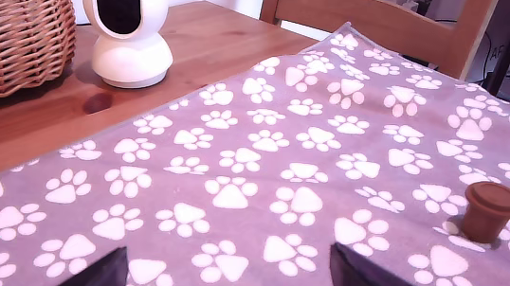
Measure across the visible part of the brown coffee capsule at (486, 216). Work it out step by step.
Actual span ≈ 3.7 cm
Edges: (483, 243), (490, 182)
Span in the image = √((490 - 483)² + (243 - 182)²) = 61 px
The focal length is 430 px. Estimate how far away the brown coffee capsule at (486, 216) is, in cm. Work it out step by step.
Depth = focal length × actual span / span in the image = 430 × 3.7 / 61 = 26.1 cm
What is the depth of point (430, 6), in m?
1.197
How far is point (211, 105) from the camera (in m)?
0.394
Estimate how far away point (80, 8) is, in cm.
58.4
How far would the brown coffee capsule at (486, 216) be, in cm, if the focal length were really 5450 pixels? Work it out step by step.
Depth = focal length × actual span / span in the image = 5450 × 3.7 / 61 = 330.6 cm
